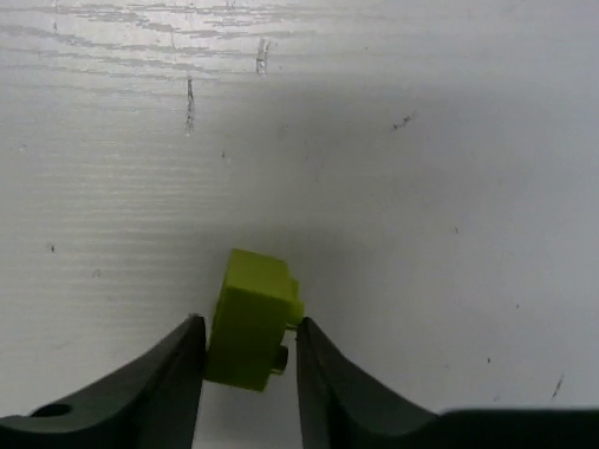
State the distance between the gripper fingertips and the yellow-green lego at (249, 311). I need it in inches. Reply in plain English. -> Distance from the claw tips to the yellow-green lego at (249, 311) is estimated at 0.9 inches.
